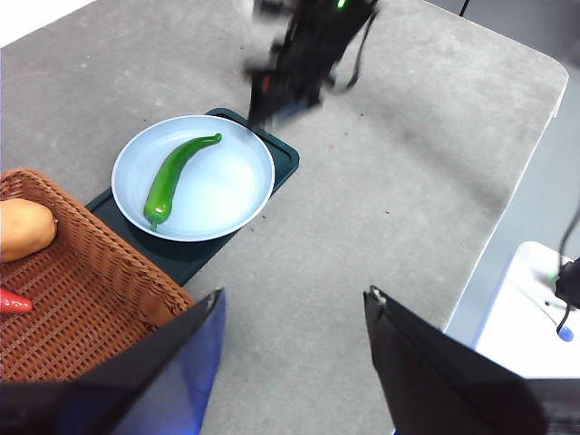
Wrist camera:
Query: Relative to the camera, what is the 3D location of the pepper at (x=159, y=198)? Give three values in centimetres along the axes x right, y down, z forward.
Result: (-16.6, -2.3, 49.9)
